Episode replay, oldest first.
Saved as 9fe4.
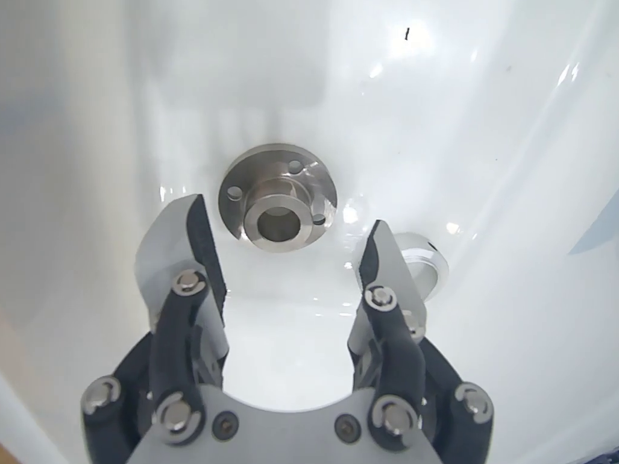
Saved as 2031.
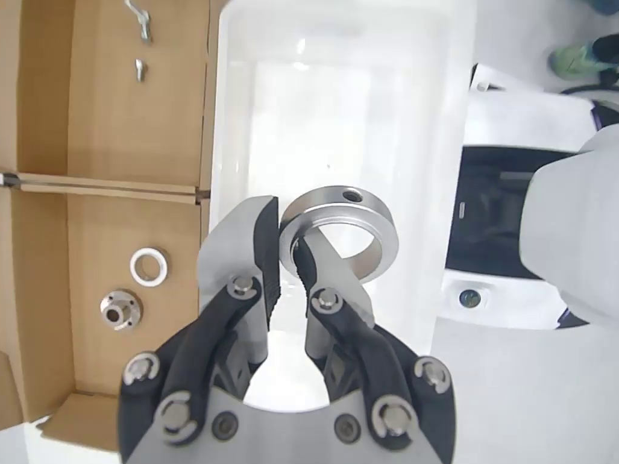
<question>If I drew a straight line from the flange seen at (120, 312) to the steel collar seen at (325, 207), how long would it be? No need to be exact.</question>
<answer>Roughly 36 cm.</answer>
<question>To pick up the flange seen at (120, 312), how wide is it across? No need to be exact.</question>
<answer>Roughly 6 cm.</answer>
